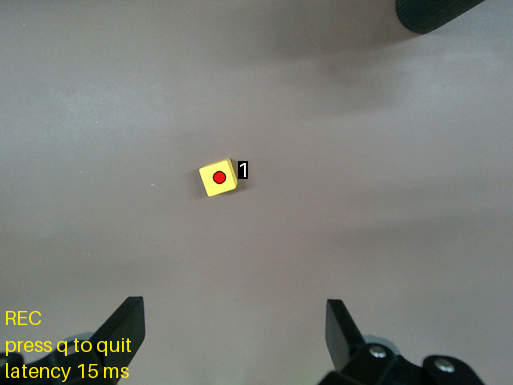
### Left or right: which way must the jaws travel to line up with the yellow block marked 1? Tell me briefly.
My answer: left.

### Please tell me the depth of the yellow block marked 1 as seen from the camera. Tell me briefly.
Around 51.0 centimeters.

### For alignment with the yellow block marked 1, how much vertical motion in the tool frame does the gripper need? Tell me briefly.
That's 4.6 centimeters up, gripper frame.

